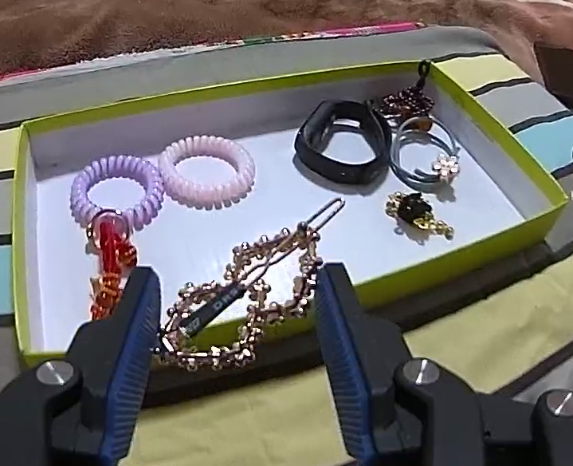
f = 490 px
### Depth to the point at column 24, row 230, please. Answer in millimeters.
209 mm.

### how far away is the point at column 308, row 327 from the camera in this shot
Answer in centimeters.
21.6 cm.

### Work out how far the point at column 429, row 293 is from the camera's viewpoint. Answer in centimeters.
23.6 cm.

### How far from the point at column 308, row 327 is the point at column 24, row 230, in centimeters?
13.9 cm.

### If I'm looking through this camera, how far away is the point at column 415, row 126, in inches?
12.4 in.

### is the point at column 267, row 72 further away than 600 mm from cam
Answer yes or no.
No.

